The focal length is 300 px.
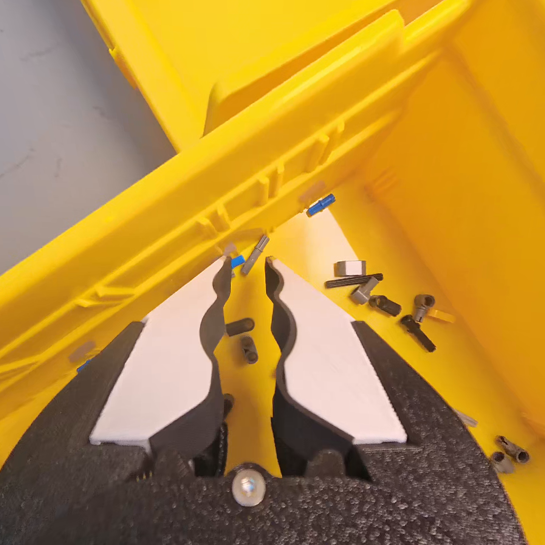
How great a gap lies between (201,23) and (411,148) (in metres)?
0.133

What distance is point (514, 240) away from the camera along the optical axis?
12.3 cm

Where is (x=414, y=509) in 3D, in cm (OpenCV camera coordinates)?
(2.3, 3.8, 4.9)

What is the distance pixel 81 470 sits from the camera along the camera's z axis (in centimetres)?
5.3

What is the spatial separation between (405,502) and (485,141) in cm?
11.3

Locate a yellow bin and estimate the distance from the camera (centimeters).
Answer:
[125, 261], 9.0 centimeters

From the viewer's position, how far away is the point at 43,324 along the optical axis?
0.091 meters

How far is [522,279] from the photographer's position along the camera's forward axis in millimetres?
129

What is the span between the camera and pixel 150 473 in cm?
5.9

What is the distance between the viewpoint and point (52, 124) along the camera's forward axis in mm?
168

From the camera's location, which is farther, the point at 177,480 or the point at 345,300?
the point at 345,300

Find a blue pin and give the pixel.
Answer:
[237,261]

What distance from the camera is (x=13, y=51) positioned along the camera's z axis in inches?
6.63

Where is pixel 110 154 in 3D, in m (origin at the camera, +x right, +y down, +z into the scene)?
(-0.092, -0.066, 0.170)

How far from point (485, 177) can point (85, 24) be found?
0.216m

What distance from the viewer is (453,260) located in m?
0.156

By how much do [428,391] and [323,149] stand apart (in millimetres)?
79
